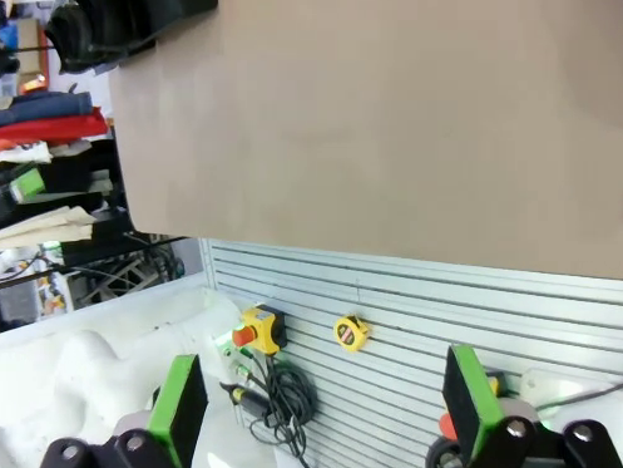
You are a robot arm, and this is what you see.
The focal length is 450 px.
Q: I'd like to know the distance between the point at (389, 82) and the point at (609, 301). In centimeters, please. Round it. Say it as you would aloud.
A: thirty-five centimetres
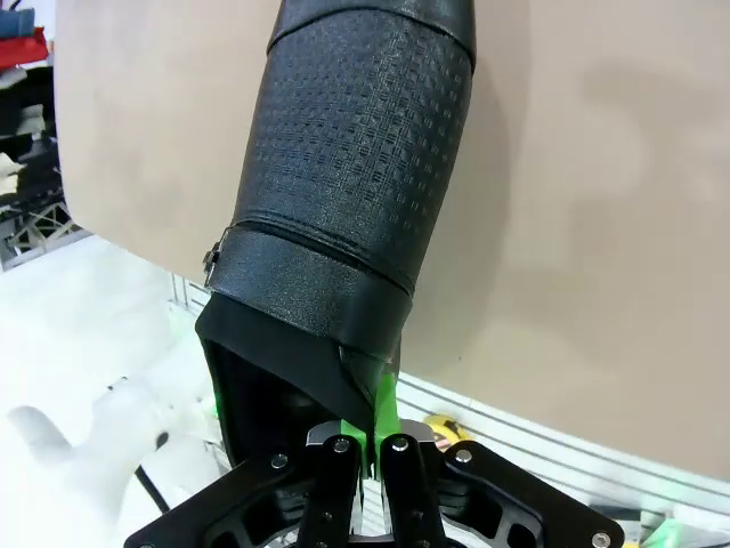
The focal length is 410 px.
Q: I'd like to know the distance between the point at (120, 66) and the point at (108, 330). In centimeters, please. Round it. Say it as you would aloud.
A: one hundred thirty-seven centimetres
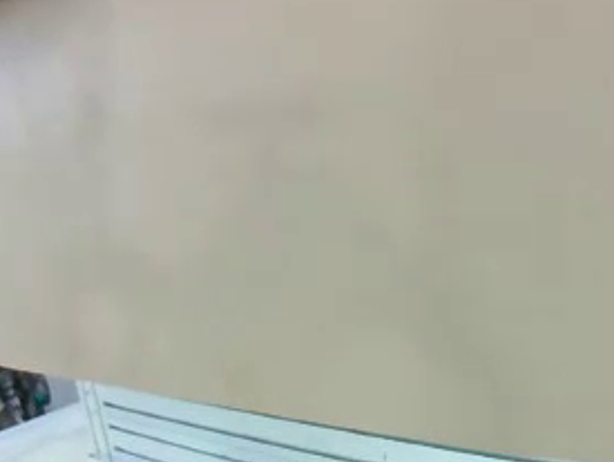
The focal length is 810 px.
Q: I'd like to know the distance between the point at (16, 231) and the point at (309, 360). In centimeters, please. Round it. Say it as you would aloud.
A: thirty-nine centimetres
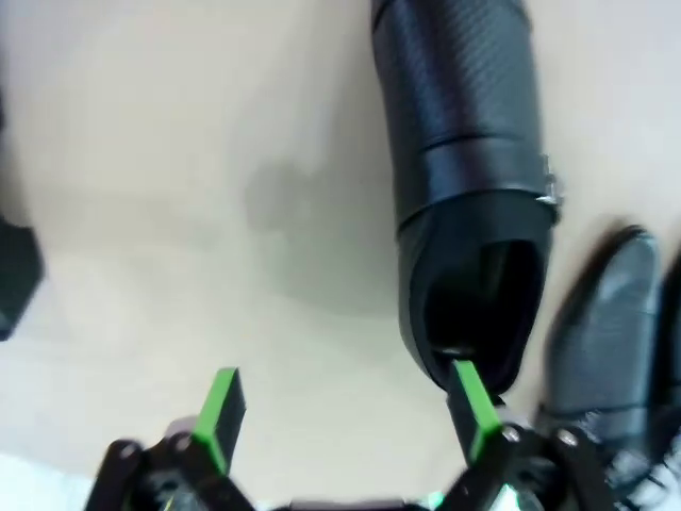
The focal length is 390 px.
Q: I'd like to know the distance between the point at (461, 250) and the point at (386, 361). In centimeters, please. Round it. Say it as you would aloud.
A: eighteen centimetres
